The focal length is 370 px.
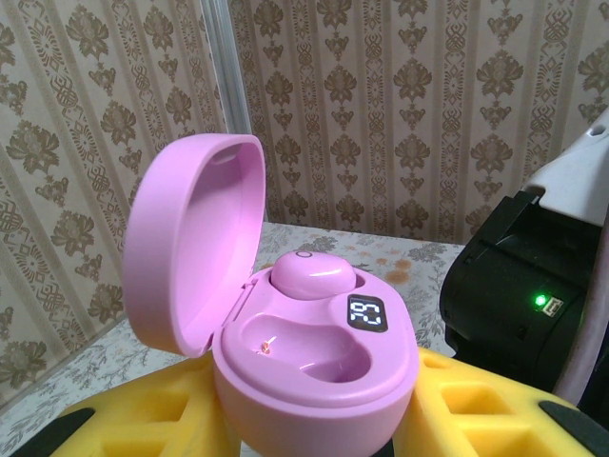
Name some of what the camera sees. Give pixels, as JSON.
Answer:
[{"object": "pink case", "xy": [314, 371]}]

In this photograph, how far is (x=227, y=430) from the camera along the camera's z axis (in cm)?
7.0

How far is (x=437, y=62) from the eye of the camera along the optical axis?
2.080 feet

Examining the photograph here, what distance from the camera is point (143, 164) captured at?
0.67m

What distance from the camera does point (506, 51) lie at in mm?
584

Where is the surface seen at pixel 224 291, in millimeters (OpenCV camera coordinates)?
(-20, 15, 87)

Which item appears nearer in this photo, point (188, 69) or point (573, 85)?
point (573, 85)

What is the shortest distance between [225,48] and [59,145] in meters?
0.40

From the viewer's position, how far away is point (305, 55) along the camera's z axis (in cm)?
73.2

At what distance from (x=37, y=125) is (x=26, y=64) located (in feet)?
0.26

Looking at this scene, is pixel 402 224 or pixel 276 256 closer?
pixel 276 256

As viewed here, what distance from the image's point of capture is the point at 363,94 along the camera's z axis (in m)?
0.72

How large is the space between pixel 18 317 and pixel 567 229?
2.106ft

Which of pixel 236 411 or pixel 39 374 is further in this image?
pixel 39 374

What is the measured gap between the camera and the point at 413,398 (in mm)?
66

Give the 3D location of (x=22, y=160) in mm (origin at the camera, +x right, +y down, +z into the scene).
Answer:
(-391, -94, 502)

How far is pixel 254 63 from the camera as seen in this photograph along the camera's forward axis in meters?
0.79

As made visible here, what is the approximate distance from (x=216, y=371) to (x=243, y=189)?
0.166 ft
